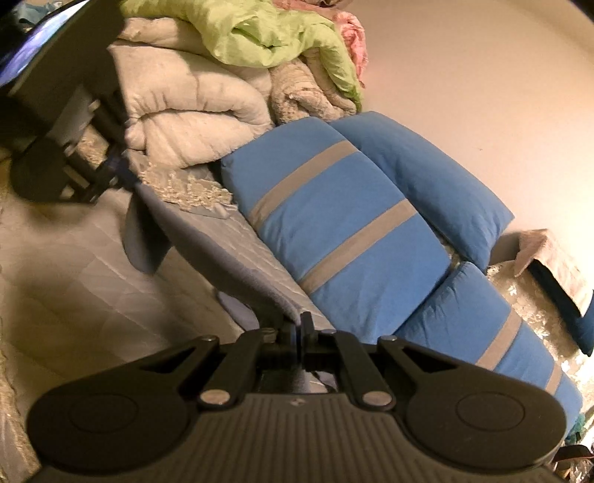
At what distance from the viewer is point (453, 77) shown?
2.668 feet

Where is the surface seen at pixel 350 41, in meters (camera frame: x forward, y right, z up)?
(0.754, 0.197, 0.740)

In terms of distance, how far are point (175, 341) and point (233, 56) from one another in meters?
0.508

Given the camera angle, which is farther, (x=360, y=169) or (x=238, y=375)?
(x=360, y=169)

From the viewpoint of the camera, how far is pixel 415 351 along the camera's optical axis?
0.077m

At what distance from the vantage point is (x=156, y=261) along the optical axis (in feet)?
0.885

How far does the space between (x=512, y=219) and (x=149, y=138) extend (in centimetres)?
107.0

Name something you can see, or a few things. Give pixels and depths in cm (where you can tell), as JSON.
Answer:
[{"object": "light green cloth", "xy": [267, 33], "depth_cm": 43.2}, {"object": "grey garment", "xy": [222, 253]}, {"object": "rolled white quilt", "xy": [193, 111], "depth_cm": 53.2}, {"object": "cream quilted mattress", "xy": [74, 282], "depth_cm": 17.9}]

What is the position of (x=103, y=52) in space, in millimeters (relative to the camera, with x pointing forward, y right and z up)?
(121, -138, 143)

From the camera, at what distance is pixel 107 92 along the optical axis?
14.6 centimetres

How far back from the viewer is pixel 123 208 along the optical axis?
0.325 metres

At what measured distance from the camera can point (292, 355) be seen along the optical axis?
0.309 ft

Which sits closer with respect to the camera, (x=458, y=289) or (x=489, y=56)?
(x=458, y=289)

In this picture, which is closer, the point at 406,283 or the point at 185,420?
the point at 185,420

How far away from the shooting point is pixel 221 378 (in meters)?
0.063

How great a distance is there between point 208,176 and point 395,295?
548 millimetres

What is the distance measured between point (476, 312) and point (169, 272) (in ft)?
1.884

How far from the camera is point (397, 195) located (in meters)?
0.616
